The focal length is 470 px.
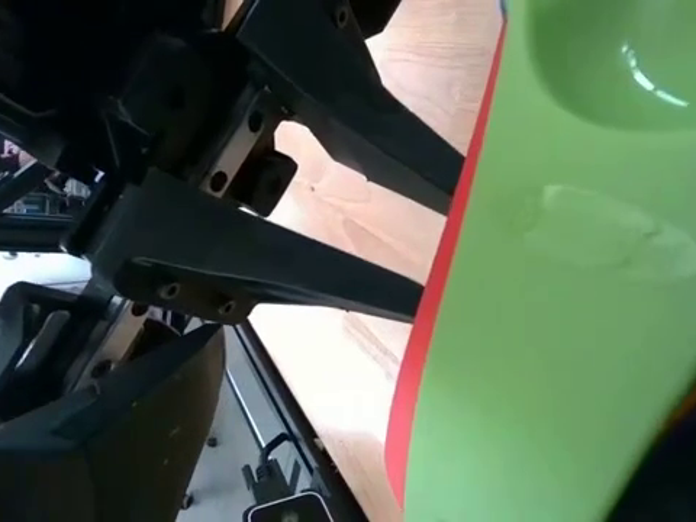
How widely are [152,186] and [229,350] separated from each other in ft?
1.20

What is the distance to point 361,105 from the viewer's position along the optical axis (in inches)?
3.78

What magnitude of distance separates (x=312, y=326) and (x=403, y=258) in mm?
105

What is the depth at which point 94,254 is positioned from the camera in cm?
10.4

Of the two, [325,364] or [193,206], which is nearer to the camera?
[193,206]

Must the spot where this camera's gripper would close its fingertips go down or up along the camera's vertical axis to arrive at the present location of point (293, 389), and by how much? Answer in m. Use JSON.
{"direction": "down", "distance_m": 0.071}

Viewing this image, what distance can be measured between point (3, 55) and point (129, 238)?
46mm

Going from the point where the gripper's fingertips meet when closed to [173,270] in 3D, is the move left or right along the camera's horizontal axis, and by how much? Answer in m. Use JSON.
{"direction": "left", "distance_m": 0.047}

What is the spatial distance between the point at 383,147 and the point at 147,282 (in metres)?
0.06

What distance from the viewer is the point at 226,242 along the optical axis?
0.10m

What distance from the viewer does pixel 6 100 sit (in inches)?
3.93

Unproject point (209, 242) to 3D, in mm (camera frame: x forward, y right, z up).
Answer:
(99, -29, 4)

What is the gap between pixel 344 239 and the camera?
0.27m

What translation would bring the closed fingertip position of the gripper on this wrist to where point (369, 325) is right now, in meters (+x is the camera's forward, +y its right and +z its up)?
(0.139, 0.003, -0.016)

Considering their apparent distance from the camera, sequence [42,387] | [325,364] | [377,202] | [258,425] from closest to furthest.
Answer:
[42,387]
[377,202]
[325,364]
[258,425]

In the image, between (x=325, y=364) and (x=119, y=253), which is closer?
(x=119, y=253)

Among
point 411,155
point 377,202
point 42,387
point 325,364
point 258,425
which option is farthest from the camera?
point 258,425

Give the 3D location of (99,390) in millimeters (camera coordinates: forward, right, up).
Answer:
(69, -37, -19)

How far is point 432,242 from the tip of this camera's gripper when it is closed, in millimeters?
104

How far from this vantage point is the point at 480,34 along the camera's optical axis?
0.603ft

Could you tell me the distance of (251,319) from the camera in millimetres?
404

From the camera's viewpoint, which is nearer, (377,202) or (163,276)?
(163,276)

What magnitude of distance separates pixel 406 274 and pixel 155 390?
159 millimetres

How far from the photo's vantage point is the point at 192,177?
0.395 ft

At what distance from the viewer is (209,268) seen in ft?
0.33

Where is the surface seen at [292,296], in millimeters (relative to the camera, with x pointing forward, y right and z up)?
(106, -13, -8)

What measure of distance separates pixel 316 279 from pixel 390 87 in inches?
6.65
